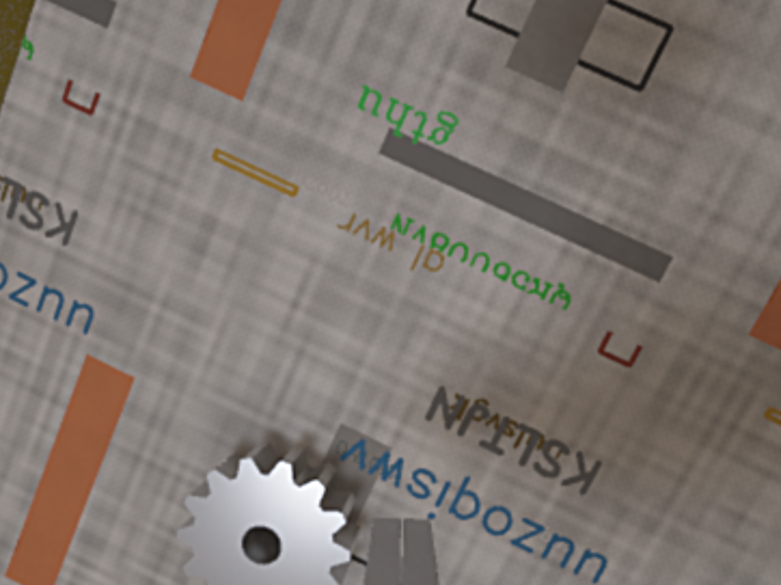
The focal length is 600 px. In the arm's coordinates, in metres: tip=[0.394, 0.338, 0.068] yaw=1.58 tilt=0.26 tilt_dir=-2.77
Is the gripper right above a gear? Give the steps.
Gear: pixel (255, 553)
Spot straight below the gripper: (418, 463)
Offset right in the picture ≈ -0.053 m
Offset up in the picture ≈ -0.030 m
Picture right, in the arm's axes = (cos(yaw), sin(yaw)) = (cos(1.58), sin(1.58)) = (-0.009, 1.000)
Picture up, in the arm's axes = (-sin(yaw), cos(yaw)) = (-1.000, -0.009)
Move = offset right × picture right + offset up × picture up = -0.053 × (-0.009, 1.000) + (-0.030) × (-1.000, -0.009) = (0.030, -0.053) m
Target = tip + move = (0.394, 0.338) + (0.030, -0.053) = (0.424, 0.285) m
Length of the move = √(0.030² + (-0.053)²) = 0.061 m
Lined up (within 0.02 m)? 0.061 ≥ 0.02, so no
